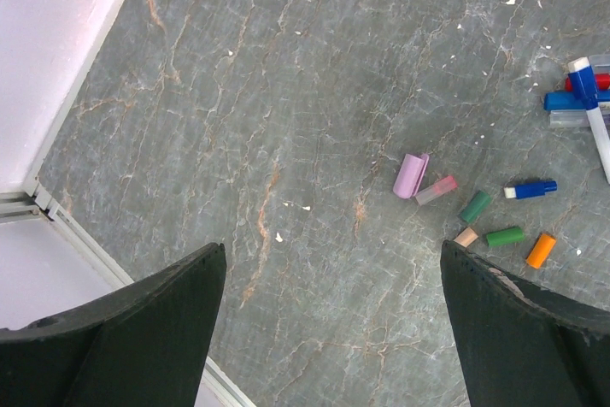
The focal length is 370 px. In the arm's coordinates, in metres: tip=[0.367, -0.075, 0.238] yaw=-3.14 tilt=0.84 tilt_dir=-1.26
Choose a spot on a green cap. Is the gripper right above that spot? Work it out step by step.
Green cap: pixel (480, 201)
Spot straight below the gripper: (406, 201)
Error right in the image ≈ 0.067 m
Error up in the image ≈ 0.002 m
Image right, in the arm's axes = (cos(yaw), sin(yaw)) = (cos(-3.14), sin(-3.14)) = (-1.000, -0.002)
Image up, in the arm's axes = (-sin(yaw), cos(yaw)) = (0.002, -1.000)
Move = error right × image right + error up × image up = 0.067 × (-1.000, -0.002) + 0.002 × (0.002, -1.000) = (-0.067, -0.002) m
New position = tip + move = (0.367, -0.075) + (-0.067, -0.002) = (0.300, -0.077) m
Distance to move = √((-0.067)² + (-0.002)²) = 0.067 m
Lined up (within 0.02 m)? 0.067 ≥ 0.02, so no
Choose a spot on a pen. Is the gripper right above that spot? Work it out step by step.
Pen: pixel (580, 71)
Spot straight below the gripper: (406, 201)
Error right in the image ≈ 0.135 m
Error up in the image ≈ 0.107 m
Image right, in the arm's axes = (cos(yaw), sin(yaw)) = (cos(-3.14), sin(-3.14)) = (-1.000, -0.002)
Image up, in the arm's axes = (-sin(yaw), cos(yaw)) = (0.002, -1.000)
Move = error right × image right + error up × image up = 0.135 × (-1.000, -0.002) + 0.107 × (0.002, -1.000) = (-0.135, -0.107) m
New position = tip + move = (0.367, -0.075) + (-0.135, -0.107) = (0.232, -0.182) m
Distance to move = √((-0.135)² + (-0.107)²) = 0.172 m
Lined up (within 0.02 m)? 0.172 ≥ 0.02, so no
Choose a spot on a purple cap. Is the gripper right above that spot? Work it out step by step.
Purple cap: pixel (414, 163)
Spot straight below the gripper: (406, 201)
Error right in the image ≈ 0.009 m
Error up in the image ≈ 0.036 m
Image right, in the arm's axes = (cos(yaw), sin(yaw)) = (cos(-3.14), sin(-3.14)) = (-1.000, -0.002)
Image up, in the arm's axes = (-sin(yaw), cos(yaw)) = (0.002, -1.000)
Move = error right × image right + error up × image up = 0.009 × (-1.000, -0.002) + 0.036 × (0.002, -1.000) = (-0.009, -0.036) m
New position = tip + move = (0.367, -0.075) + (-0.009, -0.036) = (0.358, -0.111) m
Distance to move = √((-0.009)² + (-0.036)²) = 0.037 m
Lined up (within 0.02 m)? 0.037 ≥ 0.02, so no
